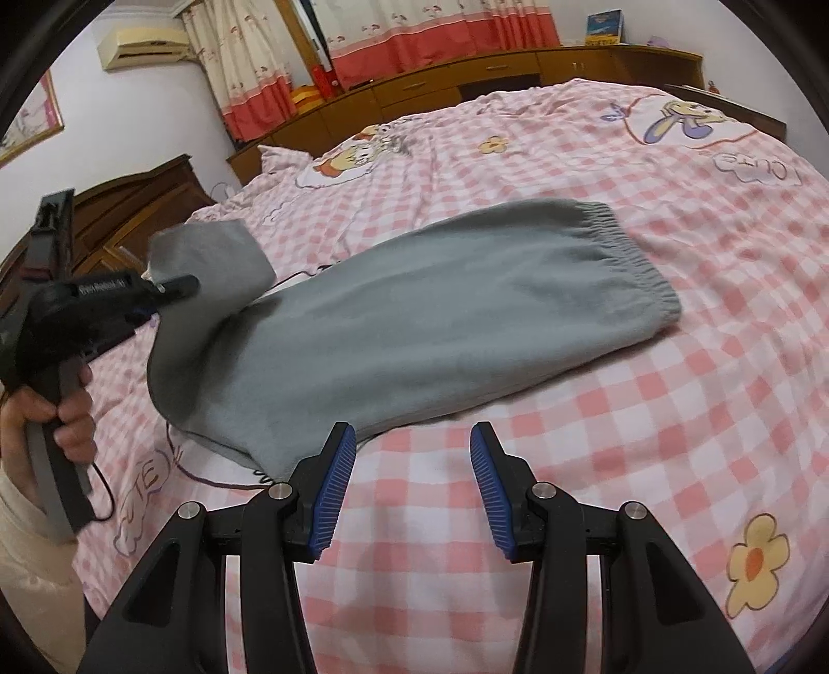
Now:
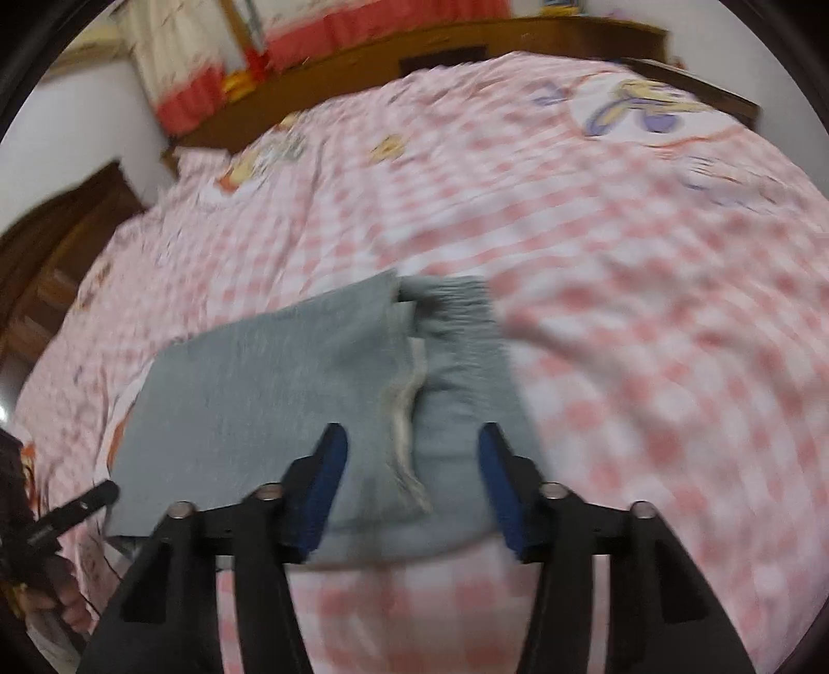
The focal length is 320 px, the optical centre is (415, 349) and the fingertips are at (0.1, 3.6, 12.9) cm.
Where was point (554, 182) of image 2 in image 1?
[630, 168]
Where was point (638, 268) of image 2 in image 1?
[695, 213]
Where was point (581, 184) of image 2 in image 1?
[649, 171]
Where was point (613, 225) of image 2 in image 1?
[674, 192]
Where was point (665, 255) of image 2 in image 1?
[711, 209]
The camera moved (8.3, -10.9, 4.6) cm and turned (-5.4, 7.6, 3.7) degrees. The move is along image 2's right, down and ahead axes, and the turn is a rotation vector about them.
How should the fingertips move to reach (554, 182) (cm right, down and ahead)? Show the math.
Same point in image 1: (630, 168)
Lens distortion: too large to triangulate
Depth by eye ≈ 23.3 cm
Right of the camera ≈ 12.1 cm
Down from the camera ≈ -14.6 cm
From the fingertips = (right, down, depth) − fingertips = (12.1, -14.6, 23.3) − (0.1, 3.6, 12.9) = (12.0, -18.2, 10.4) cm
Between the fingers? no
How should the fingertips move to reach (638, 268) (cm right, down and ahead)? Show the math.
Same point in image 1: (695, 213)
Lens distortion: too large to triangulate
Depth by eye ≈ 16.6 cm
Right of the camera ≈ 14.5 cm
Down from the camera ≈ -5.2 cm
From the fingertips = (right, down, depth) − fingertips = (14.5, -5.2, 16.6) − (0.1, 3.6, 12.9) = (14.4, -8.8, 3.7) cm
Between the fingers? no
